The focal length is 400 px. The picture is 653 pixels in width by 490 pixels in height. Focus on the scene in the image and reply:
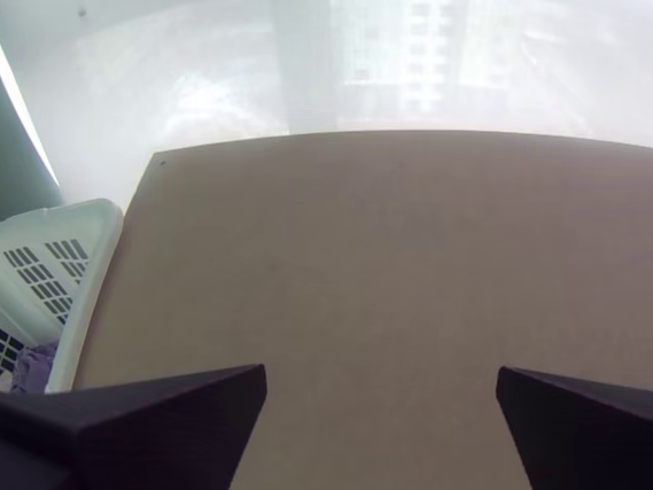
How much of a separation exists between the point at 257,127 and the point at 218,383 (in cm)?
63.5

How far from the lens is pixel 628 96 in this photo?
55.8cm

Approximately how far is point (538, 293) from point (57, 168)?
0.880 m

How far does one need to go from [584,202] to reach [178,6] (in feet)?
1.991

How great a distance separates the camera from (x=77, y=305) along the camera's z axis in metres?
0.313

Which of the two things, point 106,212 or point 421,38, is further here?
point 421,38

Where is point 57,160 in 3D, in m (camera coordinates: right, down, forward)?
(-0.570, -0.187, 0.681)

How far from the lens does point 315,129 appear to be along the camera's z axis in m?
0.669

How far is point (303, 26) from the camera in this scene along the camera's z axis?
53.5 cm

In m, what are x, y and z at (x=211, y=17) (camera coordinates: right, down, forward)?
(-0.183, -0.343, 0.512)

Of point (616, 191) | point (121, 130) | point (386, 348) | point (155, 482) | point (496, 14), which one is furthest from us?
point (121, 130)

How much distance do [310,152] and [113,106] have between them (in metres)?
0.432

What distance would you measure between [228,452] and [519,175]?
1.319 feet

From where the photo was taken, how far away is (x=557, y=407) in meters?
0.069

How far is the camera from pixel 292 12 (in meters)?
0.516

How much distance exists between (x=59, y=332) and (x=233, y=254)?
48.8cm

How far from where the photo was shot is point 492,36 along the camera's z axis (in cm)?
52.9

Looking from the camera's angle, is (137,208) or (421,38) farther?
(421,38)

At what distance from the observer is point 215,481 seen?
0.076m

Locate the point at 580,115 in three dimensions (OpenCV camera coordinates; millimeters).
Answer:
(465, -257, 605)

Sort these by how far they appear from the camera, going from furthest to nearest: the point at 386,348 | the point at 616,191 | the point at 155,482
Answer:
the point at 616,191, the point at 386,348, the point at 155,482

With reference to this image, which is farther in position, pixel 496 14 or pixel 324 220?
pixel 496 14

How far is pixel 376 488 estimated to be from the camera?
0.718ft
